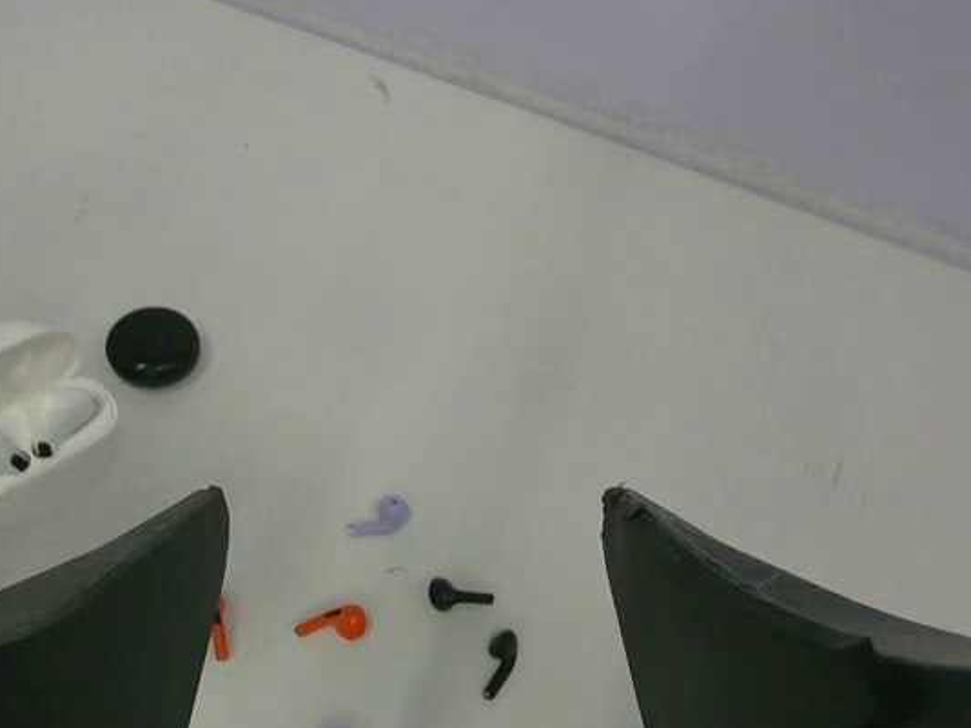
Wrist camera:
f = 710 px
To move the black disc toward the middle of the image, do I slide it left or right? Answer: right
If a cover slid in from the right edge of the image, would the black disc be hidden after or before the lilac earbud at pixel (392, 509)? Answer: after
If the image were rotated 180 degrees, which side would the white charging case at pixel (0, 364) be on, right or left? Answer: right
